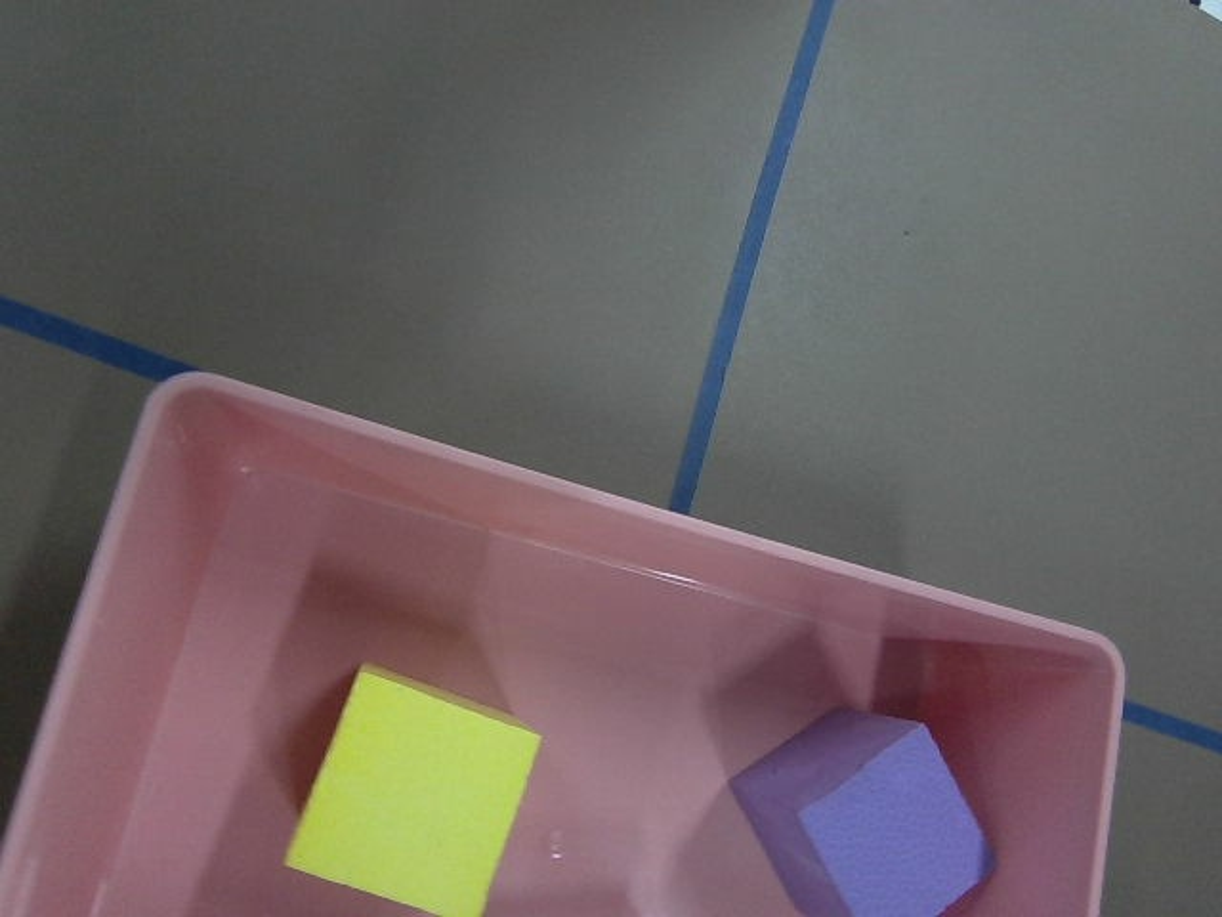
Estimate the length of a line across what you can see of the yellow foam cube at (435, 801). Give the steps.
Physical size ≈ 6.3 cm
Edges: (323, 763), (508, 827)
Size in pixels = √((508 − 323)² + (827 − 763)²) = 196 px
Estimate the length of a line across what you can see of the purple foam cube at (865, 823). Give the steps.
Physical size ≈ 8.1 cm
Edges: (778, 871), (951, 777)
Size in pixels = √((951 − 778)² + (871 − 777)²) = 197 px
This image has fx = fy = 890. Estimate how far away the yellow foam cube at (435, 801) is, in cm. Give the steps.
Distance = focal length × physical size / size in pixels = 890 × 6.3 / 196 = 28.6 cm
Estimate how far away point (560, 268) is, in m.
0.384
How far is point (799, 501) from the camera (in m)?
0.398
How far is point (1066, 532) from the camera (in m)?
0.432
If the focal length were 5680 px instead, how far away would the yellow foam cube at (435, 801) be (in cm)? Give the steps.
Distance = focal length × physical size / size in pixels = 5680 × 6.3 / 196 = 182.6 cm
